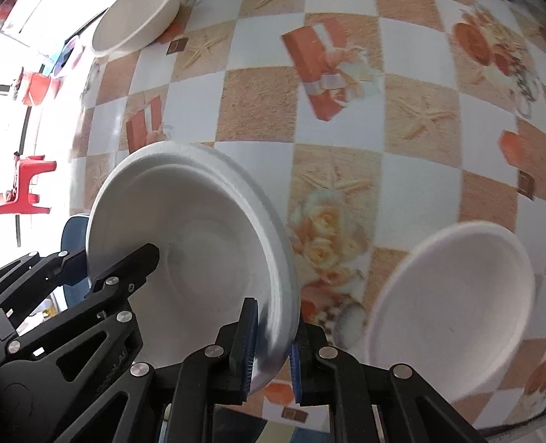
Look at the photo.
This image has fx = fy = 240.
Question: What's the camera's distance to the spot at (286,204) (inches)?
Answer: About 6.7 inches

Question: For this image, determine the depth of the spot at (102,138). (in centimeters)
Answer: About 21.8 centimeters

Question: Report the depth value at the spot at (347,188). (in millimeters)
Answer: About 157 millimeters

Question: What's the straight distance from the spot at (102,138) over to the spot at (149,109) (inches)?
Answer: About 3.2 inches

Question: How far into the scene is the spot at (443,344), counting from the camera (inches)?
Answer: About 5.2 inches

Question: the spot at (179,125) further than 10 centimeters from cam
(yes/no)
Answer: Yes

